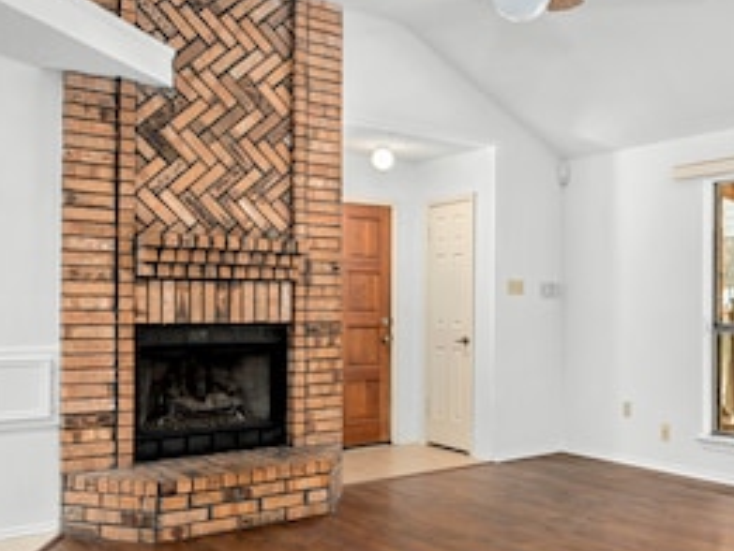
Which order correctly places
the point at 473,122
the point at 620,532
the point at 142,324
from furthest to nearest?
the point at 473,122 > the point at 142,324 > the point at 620,532

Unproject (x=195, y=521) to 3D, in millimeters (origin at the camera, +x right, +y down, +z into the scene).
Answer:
(-828, 1276, 4585)

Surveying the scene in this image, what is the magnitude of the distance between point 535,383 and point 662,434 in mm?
1122

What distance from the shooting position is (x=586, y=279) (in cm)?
635

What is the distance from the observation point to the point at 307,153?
543cm

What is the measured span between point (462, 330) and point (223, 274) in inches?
83.8

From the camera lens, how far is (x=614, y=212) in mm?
6128

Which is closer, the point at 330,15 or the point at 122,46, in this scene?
the point at 122,46

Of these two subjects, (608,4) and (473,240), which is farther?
(473,240)

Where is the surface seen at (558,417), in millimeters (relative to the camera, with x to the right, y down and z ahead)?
(1563, 1157, 6509)

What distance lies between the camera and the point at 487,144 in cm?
624

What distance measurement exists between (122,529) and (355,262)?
118 inches

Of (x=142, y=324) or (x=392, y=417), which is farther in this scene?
(x=392, y=417)

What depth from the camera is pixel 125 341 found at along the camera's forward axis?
4.99 metres

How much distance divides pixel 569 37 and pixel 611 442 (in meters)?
3.02

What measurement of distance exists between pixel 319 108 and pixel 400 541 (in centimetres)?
274

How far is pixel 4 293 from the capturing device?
4765mm

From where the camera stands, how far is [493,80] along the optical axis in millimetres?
5984

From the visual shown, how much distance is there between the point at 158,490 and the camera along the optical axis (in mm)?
4557

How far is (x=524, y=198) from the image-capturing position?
6.39 meters

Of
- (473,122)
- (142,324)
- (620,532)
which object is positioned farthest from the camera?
(473,122)

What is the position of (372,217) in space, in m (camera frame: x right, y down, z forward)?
(0.10, -0.48, 7.06)

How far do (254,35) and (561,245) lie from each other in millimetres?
2816
